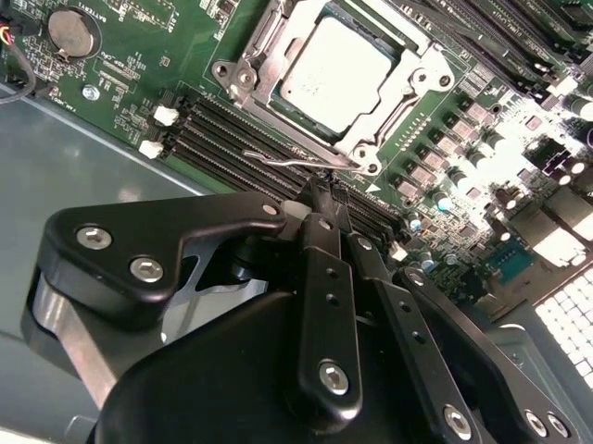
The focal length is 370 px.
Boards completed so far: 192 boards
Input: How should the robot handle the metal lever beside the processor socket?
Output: Move it gently and steadily, without forcing it or touching the nearby components.
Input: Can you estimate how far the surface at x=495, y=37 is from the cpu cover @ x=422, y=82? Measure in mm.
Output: Approx. 36 millimetres.
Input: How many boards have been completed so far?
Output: 192 boards
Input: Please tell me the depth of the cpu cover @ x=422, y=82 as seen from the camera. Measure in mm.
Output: Approx. 174 millimetres.
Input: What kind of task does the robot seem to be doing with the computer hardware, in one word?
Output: Disassembly
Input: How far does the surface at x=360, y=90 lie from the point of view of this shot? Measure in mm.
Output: Approx. 175 millimetres.
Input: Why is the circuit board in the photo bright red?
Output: The circuit board isn't red; it is green.
